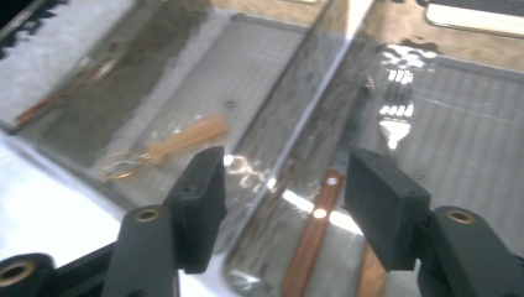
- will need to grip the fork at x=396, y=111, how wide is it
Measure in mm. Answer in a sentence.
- To grasp the fork at x=396, y=111, the gripper must open about 28 mm.
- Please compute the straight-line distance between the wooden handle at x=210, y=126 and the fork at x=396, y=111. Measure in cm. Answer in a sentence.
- Taking depth into account, the wooden handle at x=210, y=126 and the fork at x=396, y=111 are 17.0 cm apart.
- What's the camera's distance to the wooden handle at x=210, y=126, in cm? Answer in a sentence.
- The distance from the camera to the wooden handle at x=210, y=126 is 25.7 cm.
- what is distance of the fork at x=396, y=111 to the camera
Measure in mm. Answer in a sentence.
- The fork at x=396, y=111 has a depth from the camera of 238 mm.
